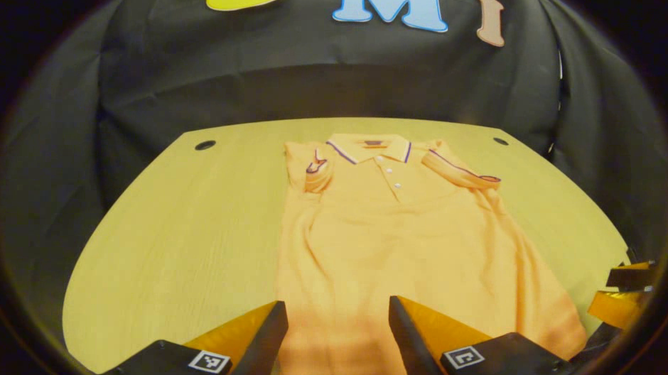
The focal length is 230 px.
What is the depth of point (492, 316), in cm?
16.7
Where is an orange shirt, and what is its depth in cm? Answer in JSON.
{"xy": [400, 229], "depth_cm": 27.3}
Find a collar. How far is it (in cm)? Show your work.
Location: (346, 143)
Endpoints: (334, 148), (410, 149)
Apparent size = √((410 − 334)² + (149 − 148)²) = 76 px
Real size ≈ 15.6 cm
Depth = focal length × real size ÷ apparent size = 230 × 15.6 ÷ 76 = 47.2 cm
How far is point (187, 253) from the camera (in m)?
0.231
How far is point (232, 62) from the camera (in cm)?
52.1
